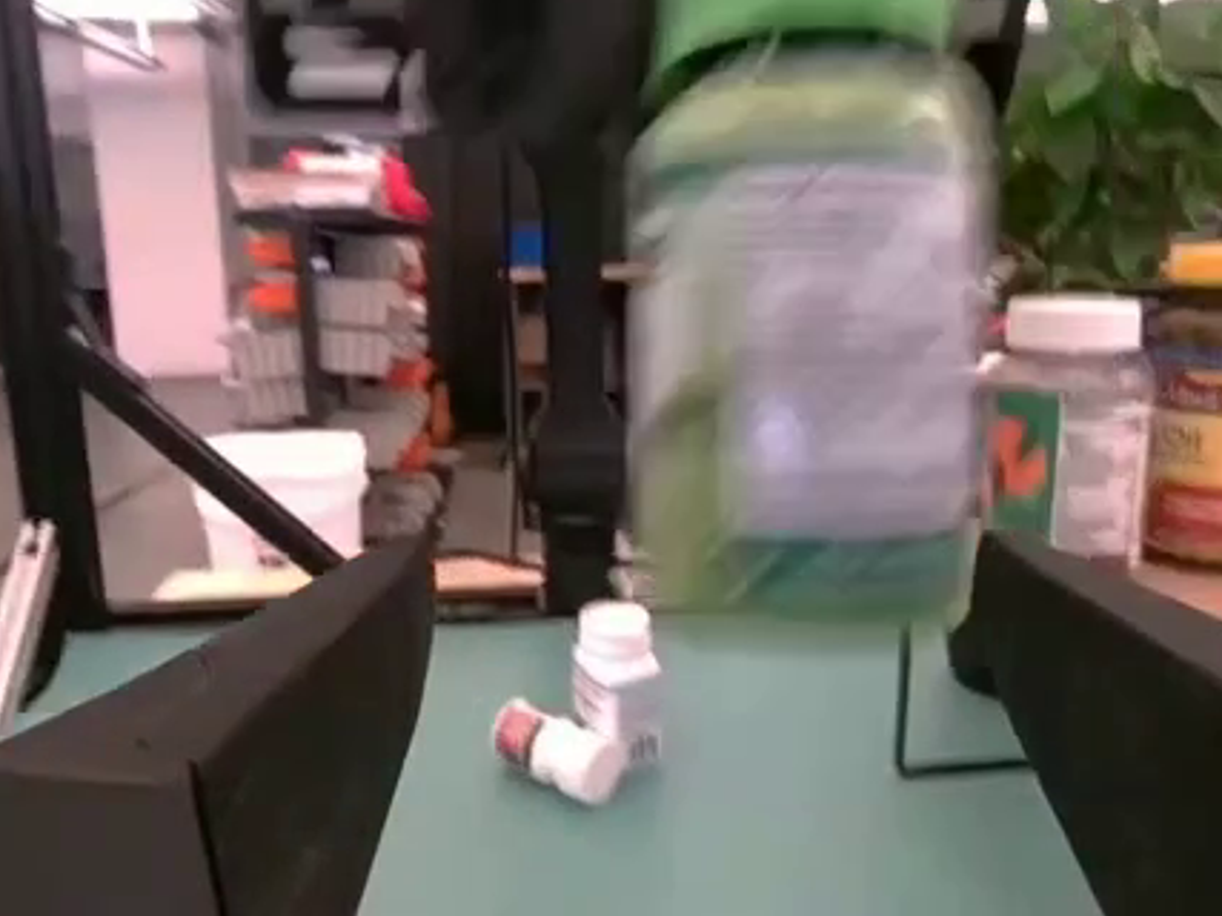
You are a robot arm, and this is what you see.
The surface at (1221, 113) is 0.344 metres above the table.
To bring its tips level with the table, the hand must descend 0.254 metres.
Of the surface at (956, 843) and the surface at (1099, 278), the surface at (956, 843) is lower.
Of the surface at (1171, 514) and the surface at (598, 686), the surface at (598, 686) is lower.
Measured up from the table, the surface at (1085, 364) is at 0.238 metres.
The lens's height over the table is 0.294 metres.
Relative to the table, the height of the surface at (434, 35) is 0.330 metres.
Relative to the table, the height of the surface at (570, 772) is 0.017 metres.
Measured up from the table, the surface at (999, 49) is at 0.334 metres.
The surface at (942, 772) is 0.000 metres above the table.
